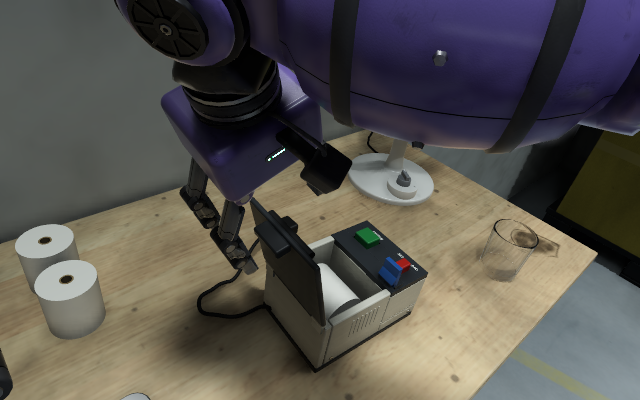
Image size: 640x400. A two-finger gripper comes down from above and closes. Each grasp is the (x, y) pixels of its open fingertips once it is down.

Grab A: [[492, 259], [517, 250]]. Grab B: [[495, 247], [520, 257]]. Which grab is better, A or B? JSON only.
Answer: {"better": "A", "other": "too_narrow"}

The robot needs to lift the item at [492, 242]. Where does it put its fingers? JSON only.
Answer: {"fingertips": [[482, 241], [530, 265]]}

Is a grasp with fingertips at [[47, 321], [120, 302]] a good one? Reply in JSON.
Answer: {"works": false, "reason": "slips"}

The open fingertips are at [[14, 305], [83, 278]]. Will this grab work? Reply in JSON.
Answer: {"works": false, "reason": "finger_hits_object"}

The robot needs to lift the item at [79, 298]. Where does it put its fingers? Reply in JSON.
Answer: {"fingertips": [[32, 307], [106, 283]]}

